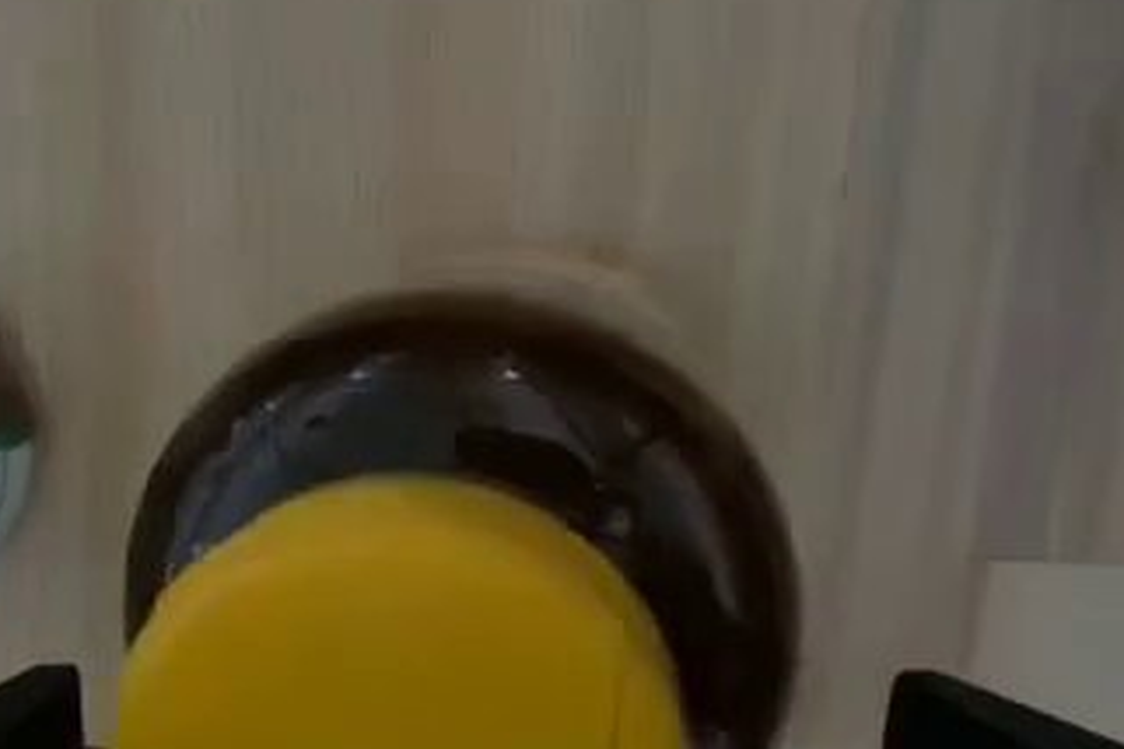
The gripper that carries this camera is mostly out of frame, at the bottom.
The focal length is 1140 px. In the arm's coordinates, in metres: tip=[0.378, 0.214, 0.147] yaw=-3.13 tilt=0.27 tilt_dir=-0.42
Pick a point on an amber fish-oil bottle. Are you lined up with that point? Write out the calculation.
Amber fish-oil bottle: pixel (453, 715)
Going straight down, the gripper lands at: (511, 730)
Gap right in the image: about 0.001 m
Gap up in the image: about 0.014 m
Image right, in the arm's axes = (cos(yaw), sin(yaw)) = (cos(-3.13), sin(-3.13)) = (-1.000, -0.012)
Image up, in the arm's axes = (-sin(yaw), cos(yaw)) = (0.012, -1.000)
Move = gap right * image right + gap up * image up = 0.001 * (-1.000, -0.012) + 0.014 * (0.012, -1.000) = (-0.001, -0.014) m
New position = tip + move = (0.378, 0.214) + (-0.001, -0.014) = (0.377, 0.200) m
Length of the move = sqrt((-0.001)^2 + (-0.014)^2) = 0.014 m
Lined up (within 0.02 m)? 0.014 < 0.02, so yes
